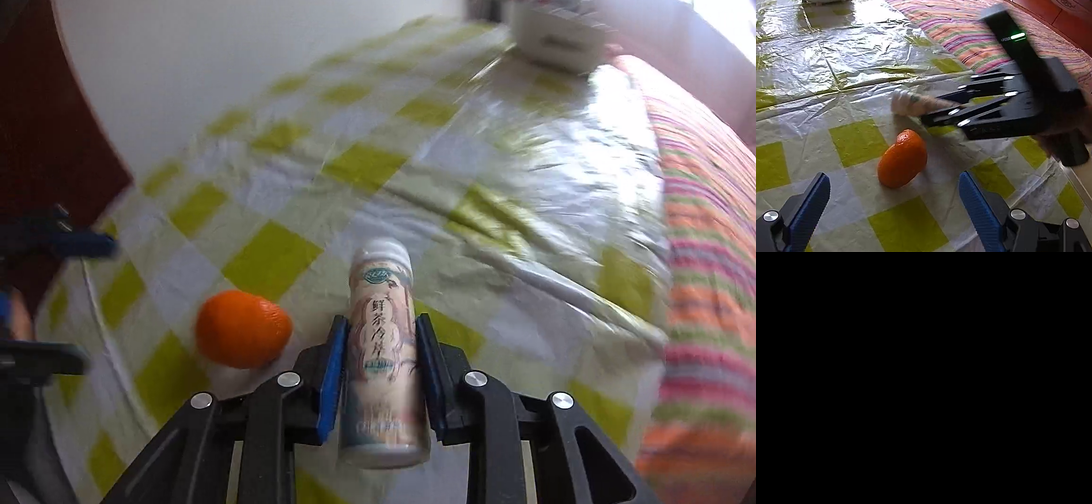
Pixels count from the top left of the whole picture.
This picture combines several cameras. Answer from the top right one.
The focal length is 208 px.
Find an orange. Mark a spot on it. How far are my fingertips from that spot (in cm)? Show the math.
Where the fingertips would meet: pixel (894, 172), depth ≈ 13.1 cm
Orange: pixel (902, 158), depth ≈ 18.4 cm
Forward = object depth - fingertip depth = 18.4 - 13.1 = 5.3 cm
Right of the fingertips ≈ 0.7 cm
Down from the fingertips ≈ 0.1 cm
Distance = sqrt(forward^2 + right^2 + down^2) = sqrt(5.3^2 + 0.7^2 + 0.1^2) = 5.3 cm
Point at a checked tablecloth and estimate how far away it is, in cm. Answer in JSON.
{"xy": [766, 78], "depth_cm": 27.2}
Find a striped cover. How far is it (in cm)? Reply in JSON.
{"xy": [962, 24], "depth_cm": 60.6}
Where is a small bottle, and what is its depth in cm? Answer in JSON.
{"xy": [911, 103], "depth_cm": 24.2}
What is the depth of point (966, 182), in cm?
10.7
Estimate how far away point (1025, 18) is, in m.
1.401
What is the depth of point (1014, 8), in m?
1.781
